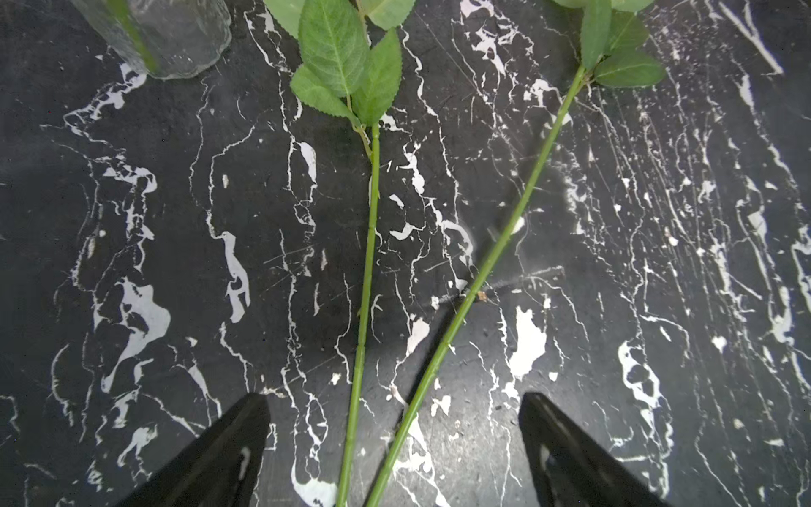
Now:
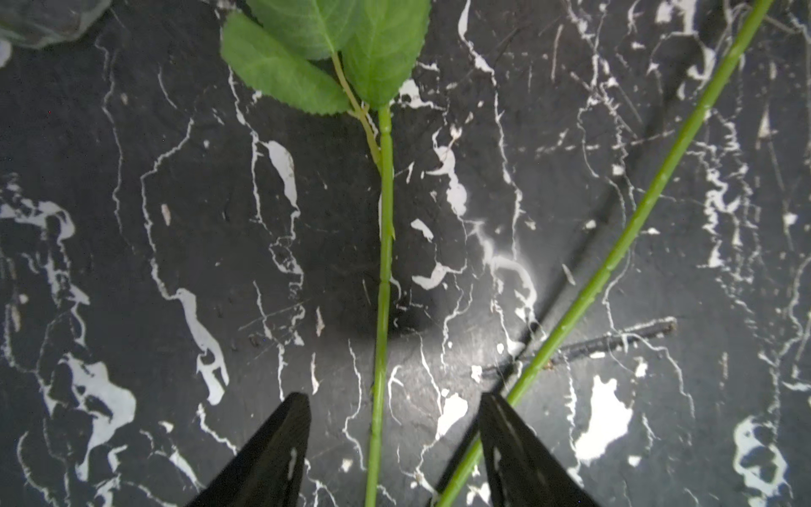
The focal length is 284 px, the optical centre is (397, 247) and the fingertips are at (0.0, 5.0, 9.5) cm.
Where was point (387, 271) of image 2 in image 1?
[374, 224]
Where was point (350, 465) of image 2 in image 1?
[338, 379]
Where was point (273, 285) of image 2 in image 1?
[293, 232]
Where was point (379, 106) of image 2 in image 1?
[372, 123]
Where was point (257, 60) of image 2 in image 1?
[310, 87]
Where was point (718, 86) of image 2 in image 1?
[556, 130]
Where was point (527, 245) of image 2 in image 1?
[464, 214]
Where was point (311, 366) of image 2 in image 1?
[315, 293]
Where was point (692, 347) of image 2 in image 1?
[577, 287]
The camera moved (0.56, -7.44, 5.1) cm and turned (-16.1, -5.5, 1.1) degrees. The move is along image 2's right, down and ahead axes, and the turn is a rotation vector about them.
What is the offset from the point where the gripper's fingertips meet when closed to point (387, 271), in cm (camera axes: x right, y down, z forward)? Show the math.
Same point in image 1: (374, 224)
Lens distortion: small
With the camera's turn undone = (374, 224) rotated by (16.1, 5.5, -1.1) degrees = (400, 140)
Disparity in y = 140 - 271 = -131 px
Pixels from centre = 140 - 247 = -107 px
Depth = (focal length × move down - pixels from centre × move ahead) / disparity = (284 × (-7.44) - (-107) × 5.1) / (-131) = (-2112.96 - (-545.7)) / (-131) = -1567.26 / (-131) = 12.0 cm
Right of the camera = (x - centre x) × depth / focal length = (387 - 397) × 12.0 / 284 = -0.4 cm
Down from the camera = (y - centre y) × depth / focal length = (271 - 247) × 12.0 / 284 = 1.0 cm
From the fingertips = (right, down, depth) - fingertips = (-0.4, 1.0, 12.0) - (0.0, 5.0, 9.5) = (-0.4, -4.0, 2.5) cm
Between the fingers? no
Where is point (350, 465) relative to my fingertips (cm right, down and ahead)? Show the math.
Same point in image 1: (338, 379)
Lens distortion: small
With the camera's turn undone = (338, 379) rotated by (16.1, 5.5, -1.1) degrees = (371, 291)
Disparity in y = 291 - 465 = -174 px
Pixels from centre = 291 - 247 = 44 px
Depth = (focal length × move down - pixels from centre × move ahead) / disparity = (284 × (-7.44) - 44 × 5.1) / (-174) = (-2112.96 - 224.4) / (-174) = -2337.36 / (-174) = 13.4 cm
Right of the camera ≈ -2.2 cm
Down from the camera ≈ 9.7 cm
From the fingertips = (right, down, depth) - fingertips = (-2.2, 9.7, 13.4) - (0.0, 5.0, 9.5) = (-2.2, 4.7, 3.9) cm
Between the fingers? no
